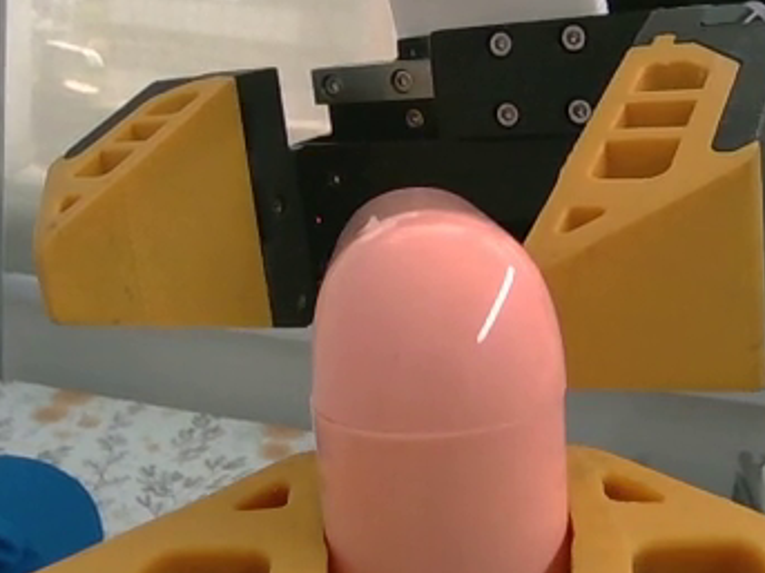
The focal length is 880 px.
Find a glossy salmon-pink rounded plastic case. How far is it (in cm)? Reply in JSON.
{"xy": [442, 467], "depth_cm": 6.4}
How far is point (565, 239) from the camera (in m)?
0.108
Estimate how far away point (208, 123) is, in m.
0.184
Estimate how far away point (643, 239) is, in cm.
10.7
